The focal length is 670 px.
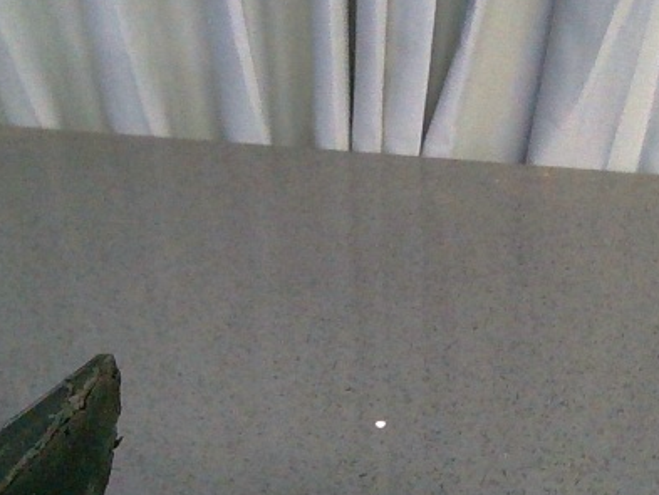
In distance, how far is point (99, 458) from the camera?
0.092 metres

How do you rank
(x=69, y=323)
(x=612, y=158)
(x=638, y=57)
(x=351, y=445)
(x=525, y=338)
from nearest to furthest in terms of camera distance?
(x=351, y=445) < (x=525, y=338) < (x=69, y=323) < (x=638, y=57) < (x=612, y=158)

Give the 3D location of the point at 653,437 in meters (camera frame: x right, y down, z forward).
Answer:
(0.184, 0.108, 0.377)

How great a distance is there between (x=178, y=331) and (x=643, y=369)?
311 mm

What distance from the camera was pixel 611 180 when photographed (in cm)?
62.6

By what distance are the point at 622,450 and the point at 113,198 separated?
48.9 centimetres

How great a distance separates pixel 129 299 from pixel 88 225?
0.130 metres

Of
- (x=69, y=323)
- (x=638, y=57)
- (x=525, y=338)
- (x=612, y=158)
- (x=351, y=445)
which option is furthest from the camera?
(x=612, y=158)

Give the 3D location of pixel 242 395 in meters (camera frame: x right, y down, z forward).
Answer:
(-0.054, 0.092, 0.421)

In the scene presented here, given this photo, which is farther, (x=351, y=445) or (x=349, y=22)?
(x=349, y=22)

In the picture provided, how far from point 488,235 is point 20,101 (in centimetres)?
56.3

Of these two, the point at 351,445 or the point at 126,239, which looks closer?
the point at 351,445

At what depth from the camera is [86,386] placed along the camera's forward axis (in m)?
0.089

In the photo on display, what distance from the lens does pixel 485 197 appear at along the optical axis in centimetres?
61.2

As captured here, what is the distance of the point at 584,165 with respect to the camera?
2.088ft

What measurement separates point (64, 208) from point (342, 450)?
1.269 feet

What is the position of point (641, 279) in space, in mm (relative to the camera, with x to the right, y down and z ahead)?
(235, 24, 498)

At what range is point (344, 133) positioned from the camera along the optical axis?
2.287ft

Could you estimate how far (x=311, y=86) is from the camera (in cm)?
68.6

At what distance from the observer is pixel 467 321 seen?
469mm

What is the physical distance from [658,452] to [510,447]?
8.1cm

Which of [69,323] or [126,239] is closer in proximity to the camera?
[69,323]

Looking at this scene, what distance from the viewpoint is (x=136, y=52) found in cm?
70.5
